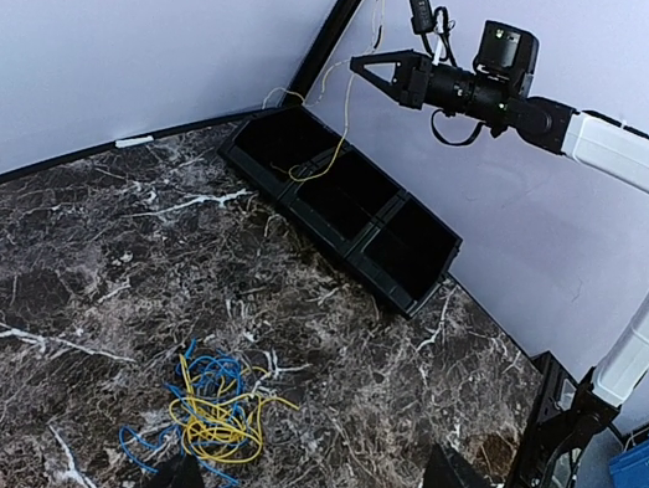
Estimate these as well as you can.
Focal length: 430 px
Tell me how far into the scene the surface at (73, 150) sits, measured from the camera.
a) 52 centimetres
b) 31 centimetres
c) 19 centimetres
d) 86 centimetres
Answer: a)
From where this photo was taken, how far away is the surface at (457, 128)?
a) 27 centimetres
b) 43 centimetres
c) 70 centimetres
d) 16 centimetres
Answer: c)
Who's farther from the camera here, the surface at (227, 230) or the surface at (401, 132)?
a) the surface at (227, 230)
b) the surface at (401, 132)
Answer: b)
Distance of the surface at (361, 221) from the lens?
a) 29 centimetres
b) 94 centimetres
c) 43 centimetres
d) 63 centimetres
Answer: d)
What's the range from the camera to the surface at (360, 85)?
a) 78 centimetres
b) 116 centimetres
Answer: a)
